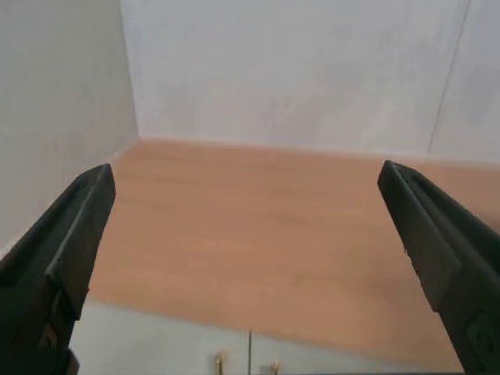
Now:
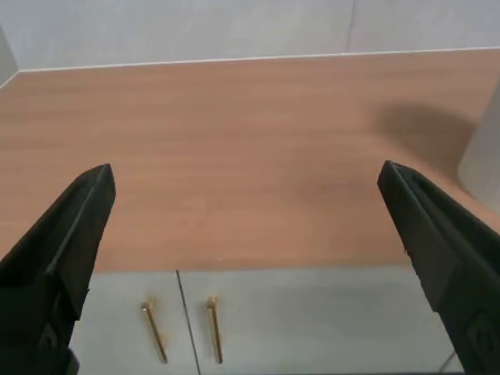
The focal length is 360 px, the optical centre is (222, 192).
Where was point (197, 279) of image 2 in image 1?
[265, 344]
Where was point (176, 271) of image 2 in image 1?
[251, 335]
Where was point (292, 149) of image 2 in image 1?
[363, 243]
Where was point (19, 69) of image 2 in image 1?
[139, 133]
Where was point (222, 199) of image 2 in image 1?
[296, 279]
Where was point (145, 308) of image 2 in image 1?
[218, 359]
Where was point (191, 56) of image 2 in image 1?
[282, 141]
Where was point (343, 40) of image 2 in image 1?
[425, 143]
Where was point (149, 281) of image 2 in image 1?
[226, 338]
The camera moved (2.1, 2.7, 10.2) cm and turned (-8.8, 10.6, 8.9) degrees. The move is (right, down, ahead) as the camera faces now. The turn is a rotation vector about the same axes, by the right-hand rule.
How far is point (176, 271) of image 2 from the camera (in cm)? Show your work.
In image 1: (251, 335)
Lens distortion: small
Corrected for the turn = (251, 335) rotated by (8.8, -10.6, -8.9) degrees = (201, 273)
Disparity in x = 201 - 176 = 25 px
Pixels from centre = 201 - 222 = -21 px
Depth = (focal length × move right - pixels from centre × move ahead) / disparity = (360 × 2.1 - (-21) × 10.2) / 25 = (756 - (-214.2)) / 25 = 970.2 / 25 = 38.8 cm
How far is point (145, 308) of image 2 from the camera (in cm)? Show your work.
In image 1: (218, 359)
Lens distortion: small
Corrected for the turn = (218, 359) rotated by (8.8, -10.6, -8.9) degrees = (174, 301)
Disparity in x = 174 - 145 = 29 px
Pixels from centre = 174 - 222 = -48 px
Depth = (focal length × move right - pixels from centre × move ahead) / disparity = (360 × 2.1 - (-48) × 10.2) / 29 = (756 - (-489.6)) / 29 = 1245.6 / 29 = 43.0 cm
